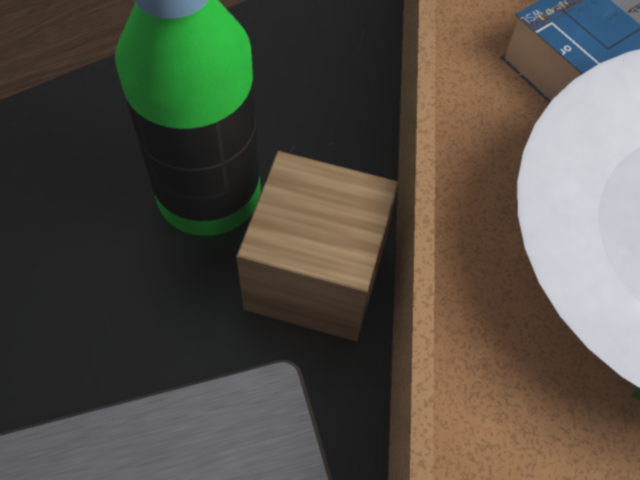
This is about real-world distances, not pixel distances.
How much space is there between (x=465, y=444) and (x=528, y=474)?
30 mm

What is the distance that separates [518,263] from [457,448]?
10.3 centimetres

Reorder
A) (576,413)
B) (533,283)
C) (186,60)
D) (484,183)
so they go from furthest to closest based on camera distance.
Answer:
(484,183) > (533,283) > (576,413) > (186,60)

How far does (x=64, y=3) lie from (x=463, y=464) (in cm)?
156.0

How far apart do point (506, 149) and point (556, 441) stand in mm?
164

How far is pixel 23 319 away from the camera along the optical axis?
37.3 cm

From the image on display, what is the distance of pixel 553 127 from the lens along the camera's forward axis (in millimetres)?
369

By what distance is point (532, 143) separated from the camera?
363mm

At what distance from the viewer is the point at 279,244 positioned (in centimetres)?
33.1

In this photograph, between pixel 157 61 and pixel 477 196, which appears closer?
pixel 157 61

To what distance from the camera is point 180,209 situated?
379 millimetres

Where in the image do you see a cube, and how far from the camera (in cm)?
(315, 244), 33.1 cm

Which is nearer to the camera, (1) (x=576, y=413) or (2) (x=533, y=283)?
(1) (x=576, y=413)

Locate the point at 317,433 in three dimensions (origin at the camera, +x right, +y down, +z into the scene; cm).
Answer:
(-0.1, 8.6, 33.9)

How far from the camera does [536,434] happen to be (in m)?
0.35

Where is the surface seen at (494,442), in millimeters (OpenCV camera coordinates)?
(80, 93, 348)

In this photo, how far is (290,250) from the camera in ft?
1.08

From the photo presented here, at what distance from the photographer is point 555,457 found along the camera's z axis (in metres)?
0.34
